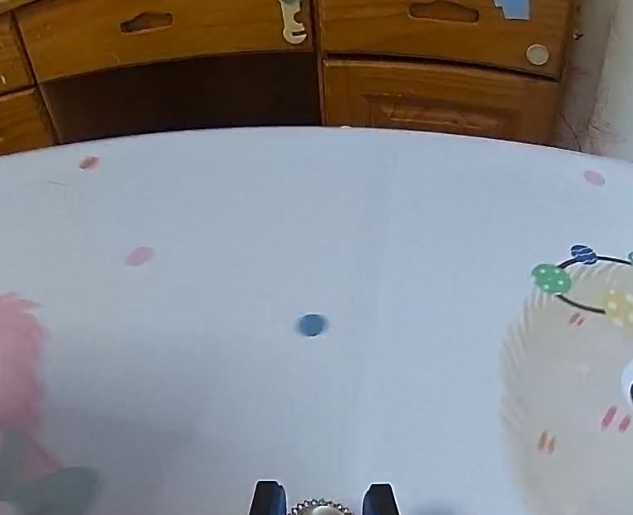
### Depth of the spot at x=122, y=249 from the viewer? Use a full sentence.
In camera coordinates, the spot at x=122, y=249 has a depth of 21.7 cm.

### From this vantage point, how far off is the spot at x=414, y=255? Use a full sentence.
The estimated depth of the spot at x=414, y=255 from the camera is 19.8 cm.

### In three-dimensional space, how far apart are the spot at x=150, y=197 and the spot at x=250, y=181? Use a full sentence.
From the spot at x=150, y=197 to the spot at x=250, y=181 it is 5.0 cm.

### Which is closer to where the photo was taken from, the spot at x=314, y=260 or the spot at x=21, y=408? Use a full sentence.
The spot at x=314, y=260 and the spot at x=21, y=408 differ in depth, and the closer of them is the spot at x=21, y=408.

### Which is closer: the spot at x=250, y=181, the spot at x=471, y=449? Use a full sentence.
Of the spot at x=250, y=181 and the spot at x=471, y=449, the lower depth value goes to the spot at x=471, y=449.

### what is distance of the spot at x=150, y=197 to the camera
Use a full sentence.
Relative to the camera, the spot at x=150, y=197 sits at a depth of 24.5 cm.

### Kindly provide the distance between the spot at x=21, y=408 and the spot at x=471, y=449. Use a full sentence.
As the crow flies, the spot at x=21, y=408 to the spot at x=471, y=449 is 15.5 cm.

